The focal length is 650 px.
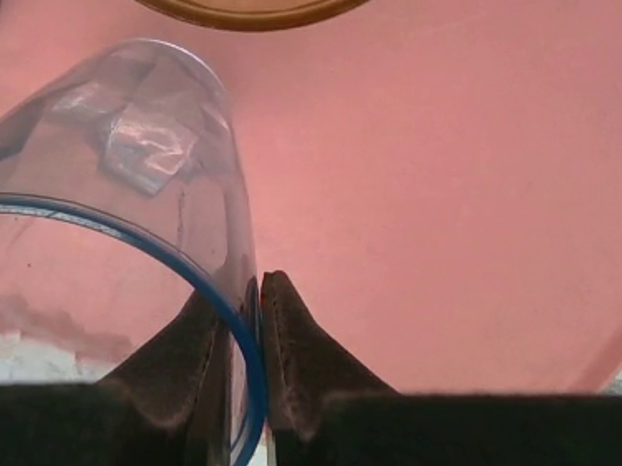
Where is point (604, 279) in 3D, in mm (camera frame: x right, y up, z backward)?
(133, -21, -308)

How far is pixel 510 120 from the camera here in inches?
10.69

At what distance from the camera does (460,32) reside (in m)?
0.254

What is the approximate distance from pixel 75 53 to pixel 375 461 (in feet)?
0.811

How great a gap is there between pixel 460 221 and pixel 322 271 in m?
0.064

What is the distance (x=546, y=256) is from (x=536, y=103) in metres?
0.072

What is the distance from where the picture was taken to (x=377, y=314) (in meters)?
0.310

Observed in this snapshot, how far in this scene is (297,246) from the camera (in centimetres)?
29.1

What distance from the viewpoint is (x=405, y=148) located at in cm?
27.4

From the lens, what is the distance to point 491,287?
1.006 ft

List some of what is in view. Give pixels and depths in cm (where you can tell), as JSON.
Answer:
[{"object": "blue-rimmed glass", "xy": [123, 151]}, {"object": "salmon tray", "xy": [521, 135], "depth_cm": 27.5}]

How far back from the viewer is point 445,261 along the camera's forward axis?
0.299 metres

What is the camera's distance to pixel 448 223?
0.954ft

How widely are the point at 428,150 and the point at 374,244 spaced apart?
4.8cm

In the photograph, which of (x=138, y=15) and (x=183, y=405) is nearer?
(x=183, y=405)

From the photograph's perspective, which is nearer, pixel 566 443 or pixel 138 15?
pixel 566 443

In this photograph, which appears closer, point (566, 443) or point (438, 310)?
point (566, 443)

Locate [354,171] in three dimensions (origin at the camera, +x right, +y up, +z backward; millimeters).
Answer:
(18, 26, -277)
